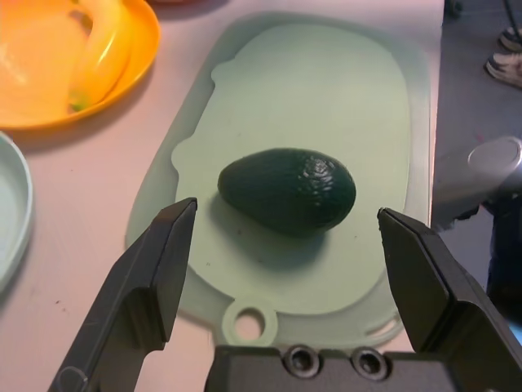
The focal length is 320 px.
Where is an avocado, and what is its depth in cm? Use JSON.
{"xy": [298, 192], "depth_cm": 18.9}
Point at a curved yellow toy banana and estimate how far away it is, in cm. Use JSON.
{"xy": [102, 63], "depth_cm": 29.3}
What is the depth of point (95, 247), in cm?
24.0
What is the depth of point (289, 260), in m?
0.232
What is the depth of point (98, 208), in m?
0.254
